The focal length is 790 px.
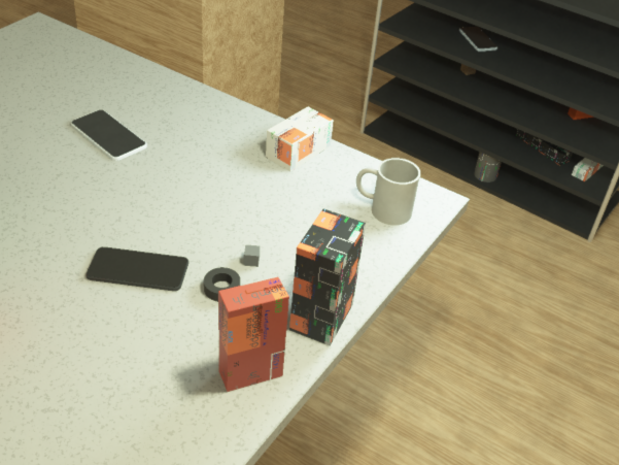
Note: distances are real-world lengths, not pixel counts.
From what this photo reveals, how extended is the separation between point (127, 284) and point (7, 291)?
0.182 metres

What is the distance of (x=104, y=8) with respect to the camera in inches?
94.33

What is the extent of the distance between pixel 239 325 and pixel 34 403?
0.306m

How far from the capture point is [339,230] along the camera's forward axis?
1110 millimetres

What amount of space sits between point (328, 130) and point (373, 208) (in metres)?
0.207

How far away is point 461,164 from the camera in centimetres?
265.5

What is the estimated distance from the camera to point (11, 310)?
1.180m

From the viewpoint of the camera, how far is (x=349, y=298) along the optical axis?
1.198 m

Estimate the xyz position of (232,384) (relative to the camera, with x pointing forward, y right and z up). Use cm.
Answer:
(109.2, -10.7, -20.9)

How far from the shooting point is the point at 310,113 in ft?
4.997

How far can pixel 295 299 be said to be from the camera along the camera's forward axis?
114.5cm

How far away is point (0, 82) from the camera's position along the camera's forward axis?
1644mm

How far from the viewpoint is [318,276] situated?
109.6cm

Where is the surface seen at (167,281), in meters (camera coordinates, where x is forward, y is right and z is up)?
(1.238, -0.224, -0.078)

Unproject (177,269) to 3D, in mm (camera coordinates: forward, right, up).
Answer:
(1260, -211, -59)
